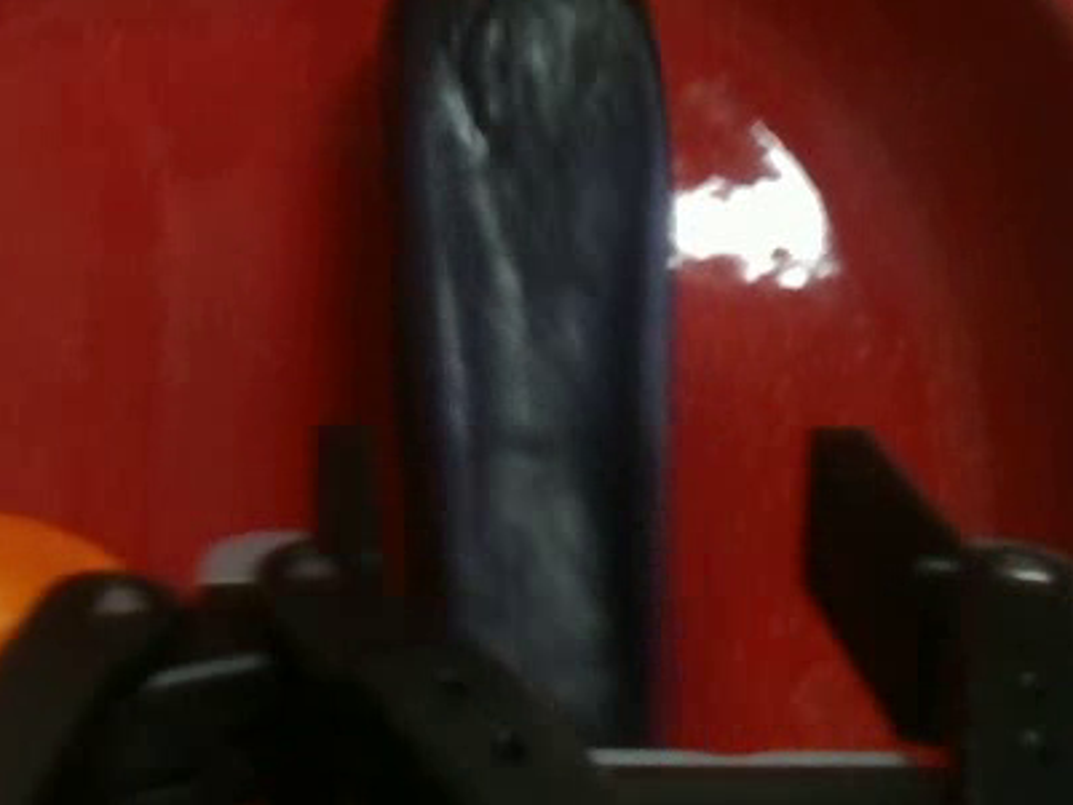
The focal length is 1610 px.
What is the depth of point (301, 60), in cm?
26.6
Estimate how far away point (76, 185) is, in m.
0.263
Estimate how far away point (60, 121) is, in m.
0.266
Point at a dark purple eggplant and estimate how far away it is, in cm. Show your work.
Pixel: (523, 52)
Endpoints: (401, 336), (668, 330)
Size in pixels = √((668 - 401)² + (336 - 330)²) = 267 px
True size ≈ 3.6 cm
Depth = focal length · true size / size in pixels = 1610 · 3.6 / 267 = 21.7 cm
